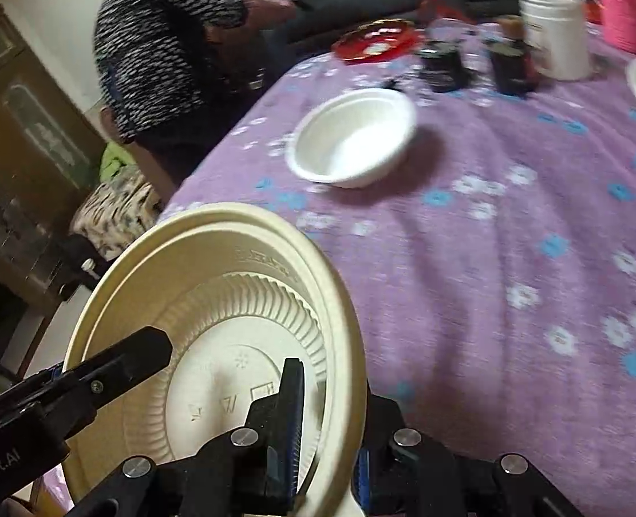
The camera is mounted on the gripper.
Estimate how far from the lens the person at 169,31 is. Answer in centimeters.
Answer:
72.6 cm
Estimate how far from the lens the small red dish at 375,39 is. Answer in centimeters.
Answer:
59.8 cm
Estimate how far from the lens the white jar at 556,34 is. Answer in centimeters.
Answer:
27.2 cm
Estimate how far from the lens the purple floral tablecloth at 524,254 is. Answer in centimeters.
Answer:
21.5 cm
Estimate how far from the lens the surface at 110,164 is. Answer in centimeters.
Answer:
242.4 cm
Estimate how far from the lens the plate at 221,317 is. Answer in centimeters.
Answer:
15.8 cm
